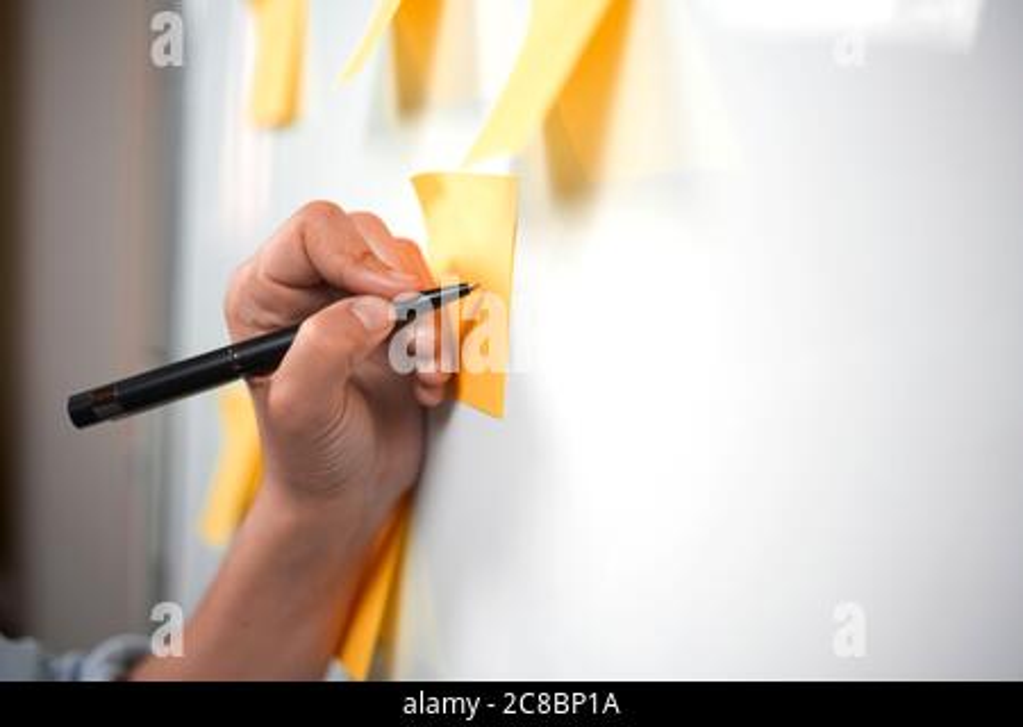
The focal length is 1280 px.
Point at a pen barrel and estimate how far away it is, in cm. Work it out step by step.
Pixel: (180, 380)
Edges: (69, 414), (294, 337)
Size in the image = sqrt((294 - 69)^2 + (414 - 337)^2) = 238 px
Actual size: about 7.8 cm
Depth = focal length * actual size / size in the image = 1280 * 7.8 / 238 = 41.9 cm
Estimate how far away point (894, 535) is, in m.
0.299
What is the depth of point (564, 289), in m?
0.361
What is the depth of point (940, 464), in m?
0.292
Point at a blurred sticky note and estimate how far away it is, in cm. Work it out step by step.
Pixel: (478, 262)
Edges: (464, 173), (492, 414)
Size in the image = sqrt((492 - 464)^2 + (414 - 173)^2) = 243 px
Actual size: about 7.3 cm
Depth = focal length * actual size / size in the image = 1280 * 7.3 / 243 = 38.5 cm
